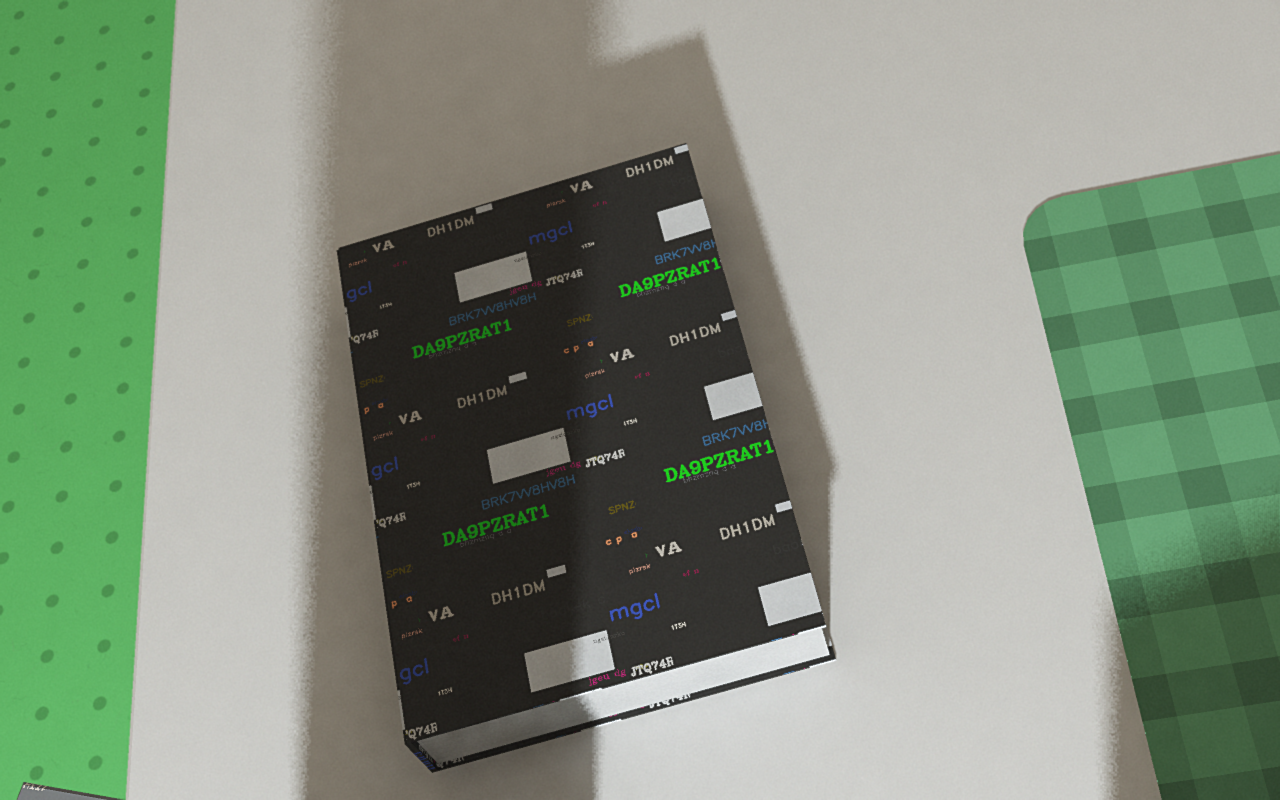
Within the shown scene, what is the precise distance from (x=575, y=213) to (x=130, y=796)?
9.38 inches

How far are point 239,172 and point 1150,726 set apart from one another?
15.48 inches

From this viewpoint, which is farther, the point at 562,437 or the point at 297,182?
the point at 297,182

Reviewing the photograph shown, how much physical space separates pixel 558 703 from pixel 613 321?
129mm

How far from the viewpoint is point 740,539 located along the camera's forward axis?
0.517m

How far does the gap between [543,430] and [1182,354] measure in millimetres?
203

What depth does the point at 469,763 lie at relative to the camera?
52.9cm

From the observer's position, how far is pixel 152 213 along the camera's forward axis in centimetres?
169.6

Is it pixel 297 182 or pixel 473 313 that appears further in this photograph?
pixel 297 182

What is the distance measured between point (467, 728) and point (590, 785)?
41 millimetres

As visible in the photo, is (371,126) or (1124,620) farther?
(371,126)

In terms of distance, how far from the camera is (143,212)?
5.574 ft

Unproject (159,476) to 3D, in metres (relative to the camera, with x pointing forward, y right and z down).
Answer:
(0.607, -0.168, 0.027)

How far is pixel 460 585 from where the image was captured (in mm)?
529

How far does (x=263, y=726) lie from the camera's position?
54.9 centimetres

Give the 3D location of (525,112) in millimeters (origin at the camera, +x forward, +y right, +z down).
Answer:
(656, -43, -109)

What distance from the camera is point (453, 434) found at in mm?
557

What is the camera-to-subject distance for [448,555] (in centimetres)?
53.5

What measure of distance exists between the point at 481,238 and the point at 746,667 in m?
0.178

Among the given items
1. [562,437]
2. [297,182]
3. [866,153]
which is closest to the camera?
[562,437]

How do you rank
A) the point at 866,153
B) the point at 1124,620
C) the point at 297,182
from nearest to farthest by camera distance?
the point at 1124,620, the point at 866,153, the point at 297,182

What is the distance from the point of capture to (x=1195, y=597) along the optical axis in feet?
1.662

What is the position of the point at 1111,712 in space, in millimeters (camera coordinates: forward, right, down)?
(496, 135, 89)
